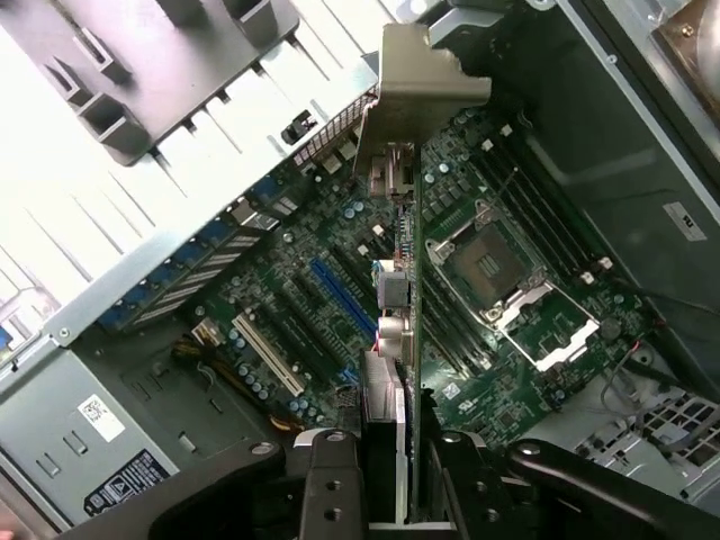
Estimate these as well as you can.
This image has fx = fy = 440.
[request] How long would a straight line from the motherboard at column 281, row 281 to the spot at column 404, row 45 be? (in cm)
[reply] ~31.0 cm.
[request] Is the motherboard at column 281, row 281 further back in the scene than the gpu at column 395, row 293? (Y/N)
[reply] Y.
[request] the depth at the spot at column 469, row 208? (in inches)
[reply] ~15.2 in.
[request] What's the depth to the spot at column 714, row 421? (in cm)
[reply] ~31.9 cm.
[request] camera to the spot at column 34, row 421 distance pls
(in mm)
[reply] ~243 mm.
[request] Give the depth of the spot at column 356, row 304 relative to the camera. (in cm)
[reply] ~38.7 cm.
